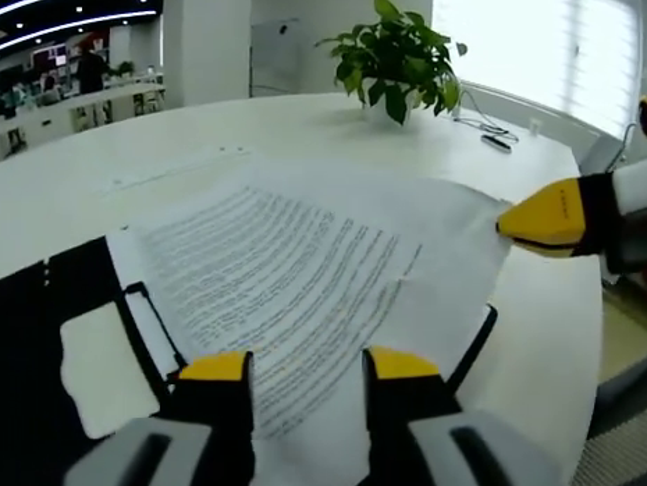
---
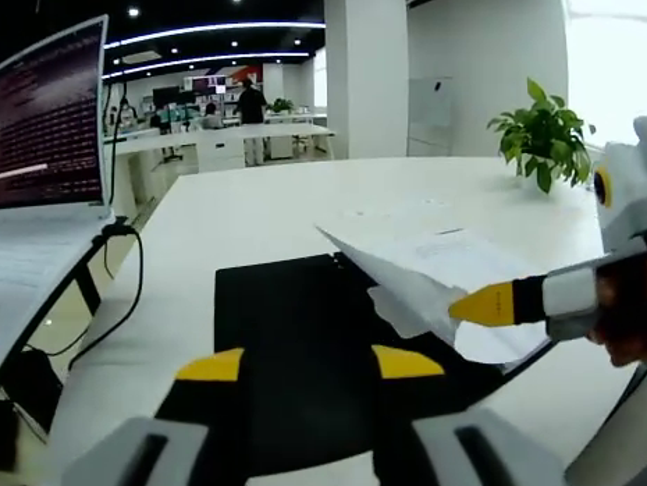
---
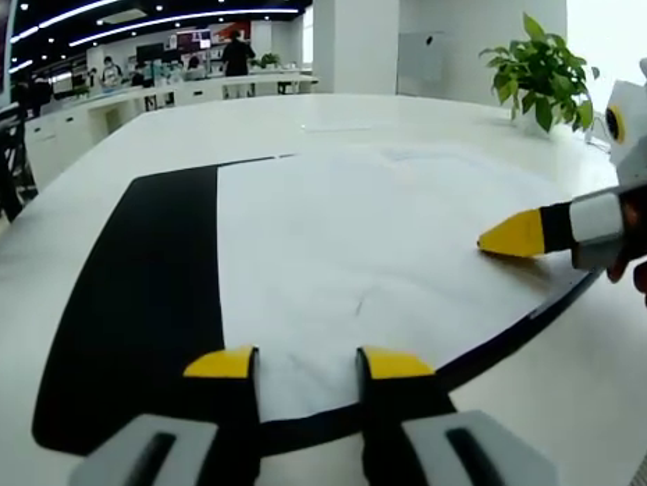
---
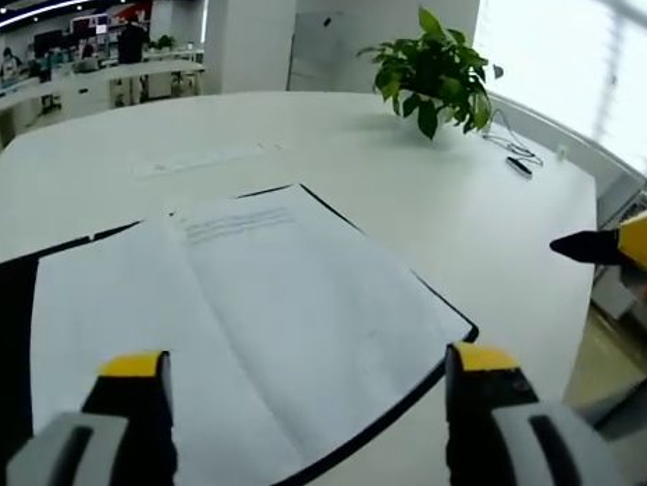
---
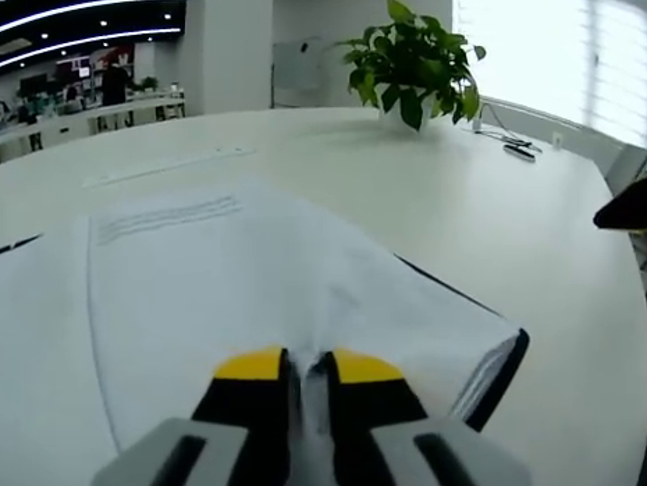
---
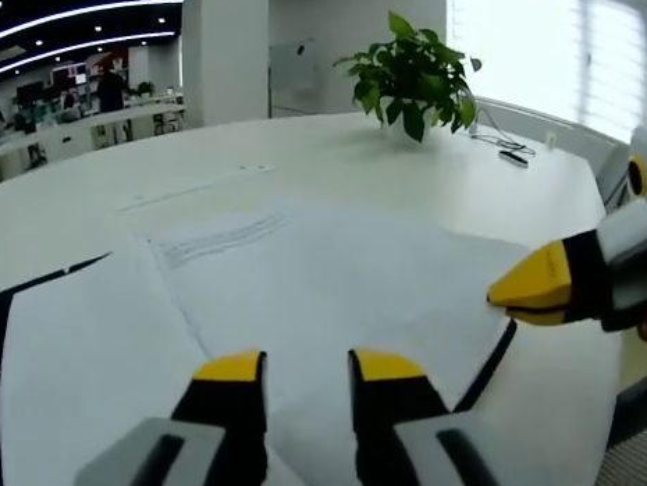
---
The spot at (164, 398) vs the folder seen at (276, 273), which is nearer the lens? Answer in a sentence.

The spot at (164, 398) is the nearer one.

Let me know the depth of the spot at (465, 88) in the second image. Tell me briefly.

Looks like 267.9 cm.

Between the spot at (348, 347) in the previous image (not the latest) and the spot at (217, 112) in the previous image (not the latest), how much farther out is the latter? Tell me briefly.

Roughly 227.8 cm farther from the camera.

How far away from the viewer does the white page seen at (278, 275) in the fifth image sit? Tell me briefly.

Maybe 17.1 cm.

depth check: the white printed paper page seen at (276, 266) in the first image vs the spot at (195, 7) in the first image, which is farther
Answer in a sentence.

The spot at (195, 7) in the first image is more distant.

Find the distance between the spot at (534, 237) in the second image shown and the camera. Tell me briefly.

51.7 cm from the camera.

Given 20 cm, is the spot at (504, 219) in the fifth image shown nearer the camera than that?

No.

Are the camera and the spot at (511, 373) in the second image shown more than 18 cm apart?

Yes.

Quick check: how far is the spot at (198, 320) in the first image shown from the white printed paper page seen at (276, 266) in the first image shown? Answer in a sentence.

That's roughly 7.7 cm.

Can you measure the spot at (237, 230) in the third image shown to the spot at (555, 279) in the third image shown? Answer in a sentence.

I'd say 23.3 cm.

